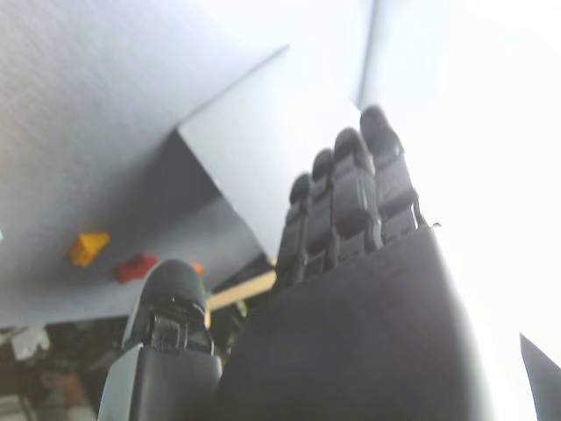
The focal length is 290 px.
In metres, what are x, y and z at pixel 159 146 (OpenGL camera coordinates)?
(-0.139, 0.077, -0.285)

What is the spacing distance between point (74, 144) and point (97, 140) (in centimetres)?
1.6

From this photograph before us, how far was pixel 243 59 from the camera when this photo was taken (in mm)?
262

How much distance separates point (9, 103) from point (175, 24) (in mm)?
118

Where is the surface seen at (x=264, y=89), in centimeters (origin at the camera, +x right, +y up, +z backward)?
(-3.4, 12.8, -27.5)

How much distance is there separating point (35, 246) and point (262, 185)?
24.6 centimetres

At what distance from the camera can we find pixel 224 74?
0.862 ft

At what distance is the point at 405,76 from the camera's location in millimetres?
380

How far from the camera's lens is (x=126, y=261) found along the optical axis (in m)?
0.43

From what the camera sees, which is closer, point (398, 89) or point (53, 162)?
point (53, 162)

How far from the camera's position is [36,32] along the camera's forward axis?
0.15 metres

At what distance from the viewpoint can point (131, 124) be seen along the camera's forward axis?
24.5cm

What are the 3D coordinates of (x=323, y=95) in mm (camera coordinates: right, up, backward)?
(22, 121, -270)

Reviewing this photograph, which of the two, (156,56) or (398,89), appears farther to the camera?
(398,89)

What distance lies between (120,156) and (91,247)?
0.414 feet

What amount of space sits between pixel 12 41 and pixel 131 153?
124 mm

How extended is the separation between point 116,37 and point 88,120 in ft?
0.23

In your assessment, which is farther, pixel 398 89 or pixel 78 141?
pixel 398 89

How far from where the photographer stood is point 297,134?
26.1cm

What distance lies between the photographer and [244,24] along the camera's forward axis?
23.4 centimetres

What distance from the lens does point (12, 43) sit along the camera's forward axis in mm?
152
